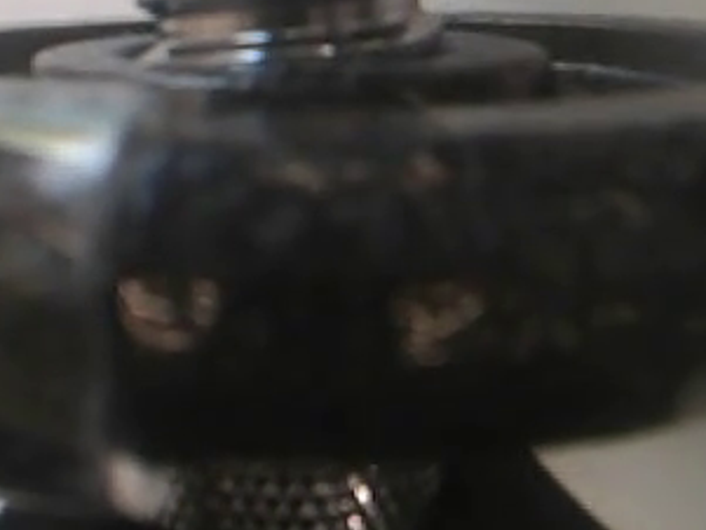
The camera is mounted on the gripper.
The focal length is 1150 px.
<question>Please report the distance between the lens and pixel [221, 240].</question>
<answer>7.5cm</answer>
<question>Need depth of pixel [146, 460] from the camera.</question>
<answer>8.4cm</answer>
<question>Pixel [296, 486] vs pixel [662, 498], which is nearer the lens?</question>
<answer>Pixel [296, 486]</answer>
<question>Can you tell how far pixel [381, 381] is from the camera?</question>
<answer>8.1cm</answer>
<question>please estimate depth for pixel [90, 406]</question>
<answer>8.3cm</answer>
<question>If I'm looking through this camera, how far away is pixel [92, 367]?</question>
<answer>8.1cm</answer>
